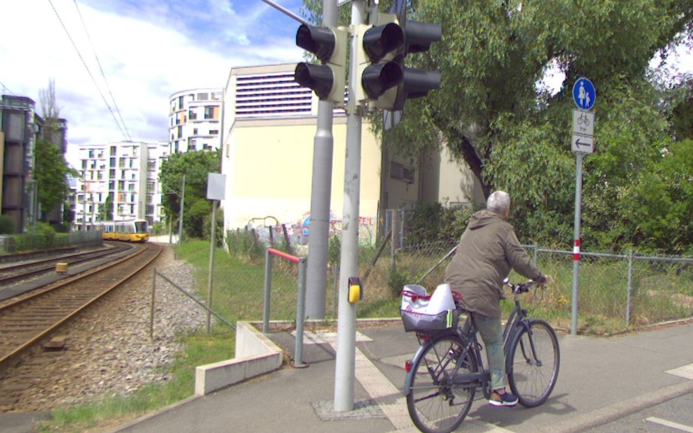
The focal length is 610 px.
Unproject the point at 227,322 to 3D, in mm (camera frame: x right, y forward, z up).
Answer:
(-2121, 11098, -1829)

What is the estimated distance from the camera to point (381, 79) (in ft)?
15.3

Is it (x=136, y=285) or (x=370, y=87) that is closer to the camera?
(x=370, y=87)

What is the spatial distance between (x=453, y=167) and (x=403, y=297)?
31.1m

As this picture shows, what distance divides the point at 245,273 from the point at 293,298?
8.00 m

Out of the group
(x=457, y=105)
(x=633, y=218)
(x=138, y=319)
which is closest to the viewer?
(x=138, y=319)

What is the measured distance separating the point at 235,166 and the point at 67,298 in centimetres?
1853

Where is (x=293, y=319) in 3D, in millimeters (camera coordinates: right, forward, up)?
(-691, 8143, -1305)

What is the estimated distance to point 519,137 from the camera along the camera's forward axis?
68.8 feet

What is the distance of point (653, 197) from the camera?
1595cm

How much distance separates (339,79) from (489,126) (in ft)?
68.4

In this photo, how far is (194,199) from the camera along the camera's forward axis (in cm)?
6772

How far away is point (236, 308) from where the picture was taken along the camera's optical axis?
41.2 ft

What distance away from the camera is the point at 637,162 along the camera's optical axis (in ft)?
61.5

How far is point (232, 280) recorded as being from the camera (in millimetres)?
19259

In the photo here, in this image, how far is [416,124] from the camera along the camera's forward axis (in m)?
22.5

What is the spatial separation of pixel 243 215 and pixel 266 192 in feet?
6.43

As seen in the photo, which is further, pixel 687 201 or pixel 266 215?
pixel 266 215

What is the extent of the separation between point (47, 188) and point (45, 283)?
185 ft

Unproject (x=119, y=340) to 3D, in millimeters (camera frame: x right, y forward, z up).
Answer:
(-3482, 9600, -1837)

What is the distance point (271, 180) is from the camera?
32677 mm

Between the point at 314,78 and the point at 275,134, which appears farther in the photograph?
the point at 275,134

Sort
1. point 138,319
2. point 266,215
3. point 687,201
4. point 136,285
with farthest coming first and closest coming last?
point 266,215 > point 136,285 > point 687,201 > point 138,319
